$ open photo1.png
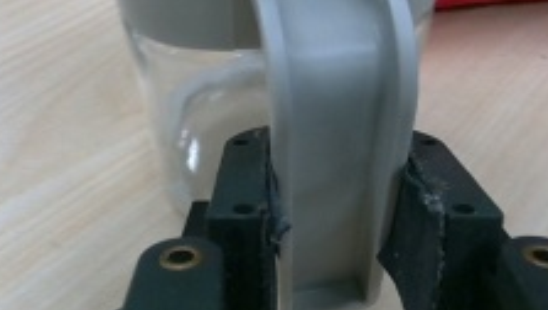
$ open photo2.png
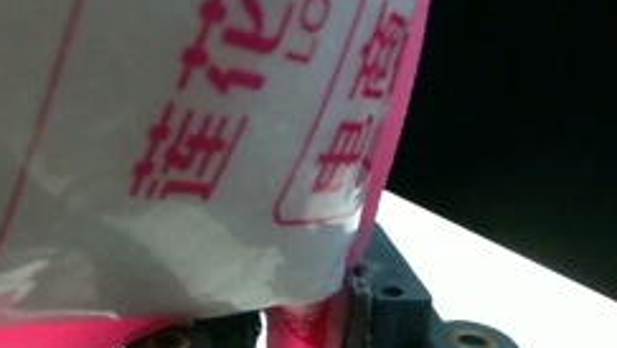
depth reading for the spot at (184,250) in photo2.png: 0.060m
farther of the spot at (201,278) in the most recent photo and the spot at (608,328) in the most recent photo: The spot at (608,328) in the most recent photo
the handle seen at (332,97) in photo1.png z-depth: 0.077m
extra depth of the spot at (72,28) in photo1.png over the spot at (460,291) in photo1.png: 0.152m
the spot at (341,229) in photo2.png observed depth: 0.073m
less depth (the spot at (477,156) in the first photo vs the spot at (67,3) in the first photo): The spot at (477,156) in the first photo
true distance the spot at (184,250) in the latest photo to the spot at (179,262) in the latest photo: 0.002m
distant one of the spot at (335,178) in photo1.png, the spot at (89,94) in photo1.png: The spot at (89,94) in photo1.png
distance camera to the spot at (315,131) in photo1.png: 0.080m
